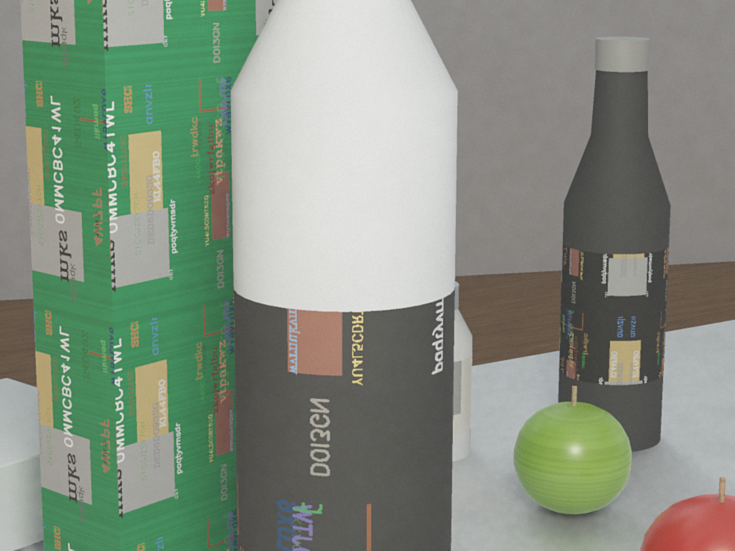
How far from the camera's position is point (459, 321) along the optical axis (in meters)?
0.916

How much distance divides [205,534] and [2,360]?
2.909 meters

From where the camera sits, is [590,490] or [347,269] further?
[590,490]

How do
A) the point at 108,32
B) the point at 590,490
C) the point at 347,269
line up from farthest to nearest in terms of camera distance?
1. the point at 590,490
2. the point at 108,32
3. the point at 347,269

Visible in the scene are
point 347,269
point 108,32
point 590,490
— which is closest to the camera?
point 347,269

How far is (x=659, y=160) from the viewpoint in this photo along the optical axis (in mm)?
4472

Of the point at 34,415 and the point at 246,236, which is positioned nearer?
the point at 246,236

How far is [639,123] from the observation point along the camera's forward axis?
91.5 cm

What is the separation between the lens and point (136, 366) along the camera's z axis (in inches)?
27.75

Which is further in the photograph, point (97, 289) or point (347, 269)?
point (97, 289)

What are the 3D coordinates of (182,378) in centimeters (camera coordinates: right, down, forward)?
(-8.1, 4.5, 72.7)

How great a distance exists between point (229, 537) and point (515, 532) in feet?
0.484

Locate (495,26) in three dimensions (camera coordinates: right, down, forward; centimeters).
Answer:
(33.2, -64.4, 427.9)

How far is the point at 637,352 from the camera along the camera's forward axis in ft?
3.041

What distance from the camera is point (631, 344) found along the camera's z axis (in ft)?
3.034

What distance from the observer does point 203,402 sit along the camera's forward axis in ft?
2.423

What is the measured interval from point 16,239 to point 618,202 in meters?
3.340

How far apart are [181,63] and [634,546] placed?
320 millimetres

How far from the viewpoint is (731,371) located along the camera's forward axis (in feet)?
3.615

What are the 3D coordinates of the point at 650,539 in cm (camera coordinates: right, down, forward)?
(11.8, 11.0, 68.8)

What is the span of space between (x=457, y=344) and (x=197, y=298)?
223 millimetres

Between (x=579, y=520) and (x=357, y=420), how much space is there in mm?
247

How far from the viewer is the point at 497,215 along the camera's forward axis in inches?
172.88
